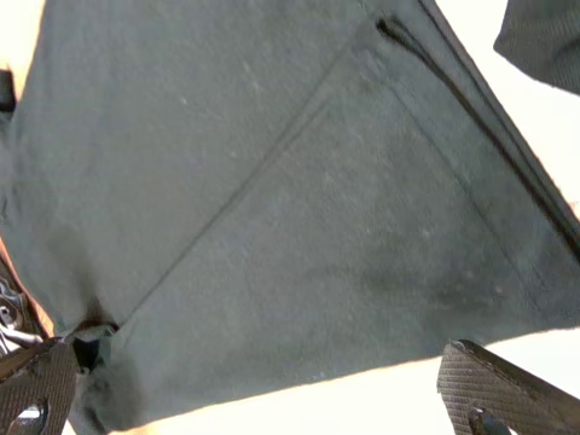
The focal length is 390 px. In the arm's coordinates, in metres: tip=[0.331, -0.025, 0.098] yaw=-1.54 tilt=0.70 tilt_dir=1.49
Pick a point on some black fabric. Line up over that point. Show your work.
Black fabric: at (573, 41)
Where the gripper would land: (415, 230)
Error right in the image ≈ 0.040 m
Error up in the image ≈ 0.074 m
Image right, in the arm's axes = (cos(yaw), sin(yaw)) = (cos(-1.54), sin(-1.54)) = (0.031, -1.000)
Image up, in the arm's axes = (-sin(yaw), cos(yaw)) = (1.000, 0.031)
Move = error right × image right + error up × image up = 0.040 × (0.031, -1.000) + 0.074 × (1.000, 0.031) = (0.075, -0.038) m
Goal = tip + move = (0.331, -0.025) + (0.075, -0.038) = (0.406, -0.063) m
Distance to move = √(0.075² + (-0.038)²) = 0.084 m
Lined up before moving (within 0.02 m)? 0.084 ≥ 0.02, so no
